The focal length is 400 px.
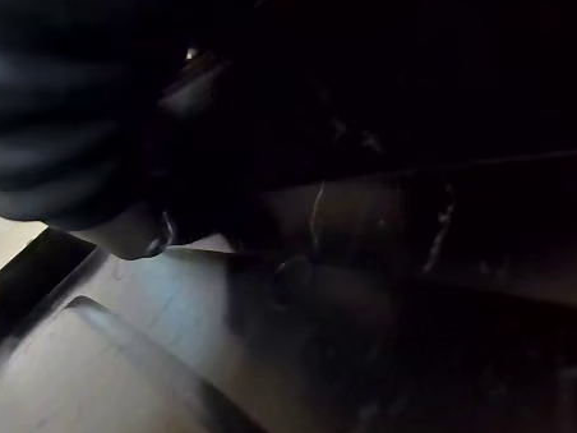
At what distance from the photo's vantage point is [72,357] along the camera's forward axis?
0.108 meters

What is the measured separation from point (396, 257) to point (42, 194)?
0.062m

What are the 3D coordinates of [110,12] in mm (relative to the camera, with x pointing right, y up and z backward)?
(-22, 25, -50)

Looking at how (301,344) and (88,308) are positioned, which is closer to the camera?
(301,344)

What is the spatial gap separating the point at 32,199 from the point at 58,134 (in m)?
0.016

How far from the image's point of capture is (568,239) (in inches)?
2.15

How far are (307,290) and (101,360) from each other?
2.31 inches

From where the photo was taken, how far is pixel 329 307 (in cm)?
7.1

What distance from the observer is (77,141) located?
63mm

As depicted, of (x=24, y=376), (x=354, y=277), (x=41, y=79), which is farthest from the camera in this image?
(x=24, y=376)

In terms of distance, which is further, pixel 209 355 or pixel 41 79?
pixel 209 355

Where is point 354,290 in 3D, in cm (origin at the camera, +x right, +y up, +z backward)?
(1.2, -1.3, -7.1)

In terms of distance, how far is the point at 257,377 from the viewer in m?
0.070

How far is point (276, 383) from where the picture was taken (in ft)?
0.221

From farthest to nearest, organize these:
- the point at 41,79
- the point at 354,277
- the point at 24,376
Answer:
the point at 24,376
the point at 354,277
the point at 41,79

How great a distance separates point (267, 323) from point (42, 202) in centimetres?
4.6

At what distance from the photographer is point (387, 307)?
2.55 inches

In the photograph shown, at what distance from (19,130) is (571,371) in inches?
3.01

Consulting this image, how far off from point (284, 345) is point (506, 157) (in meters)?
0.050

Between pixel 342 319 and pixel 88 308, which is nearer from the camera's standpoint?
pixel 342 319

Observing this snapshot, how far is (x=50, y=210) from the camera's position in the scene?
72 millimetres

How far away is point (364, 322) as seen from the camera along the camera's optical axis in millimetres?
65

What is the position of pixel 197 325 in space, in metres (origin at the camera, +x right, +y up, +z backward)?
(-0.021, -0.025, -0.090)
